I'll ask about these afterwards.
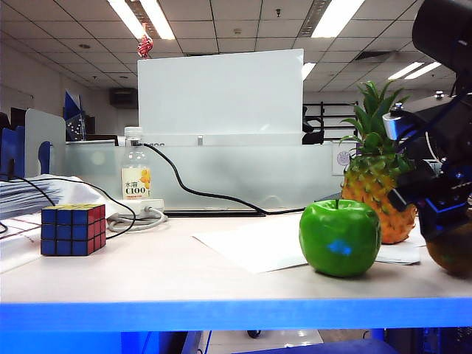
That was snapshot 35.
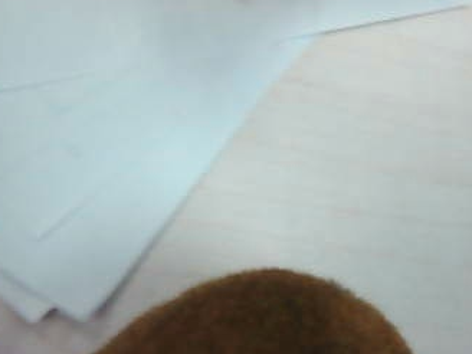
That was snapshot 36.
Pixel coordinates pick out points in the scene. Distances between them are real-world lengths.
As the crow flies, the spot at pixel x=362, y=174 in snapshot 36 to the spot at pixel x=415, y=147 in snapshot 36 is 1.7 centimeters.
